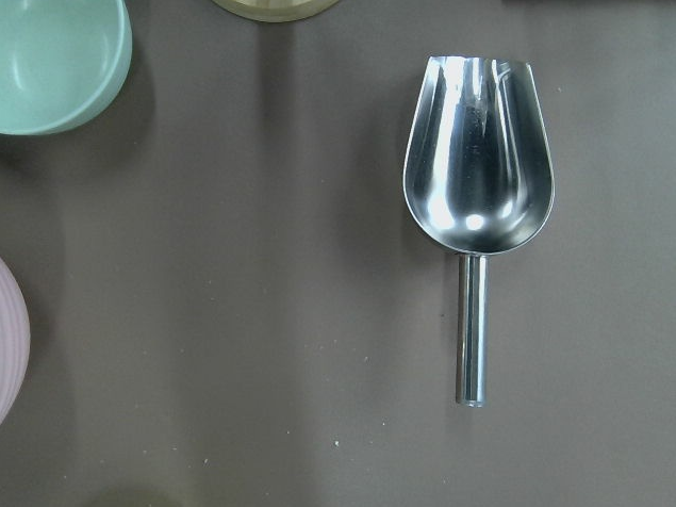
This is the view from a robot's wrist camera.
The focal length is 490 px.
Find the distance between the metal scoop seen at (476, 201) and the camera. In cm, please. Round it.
33cm
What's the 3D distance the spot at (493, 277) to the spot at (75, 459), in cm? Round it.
34cm
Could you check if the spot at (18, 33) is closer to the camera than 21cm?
no
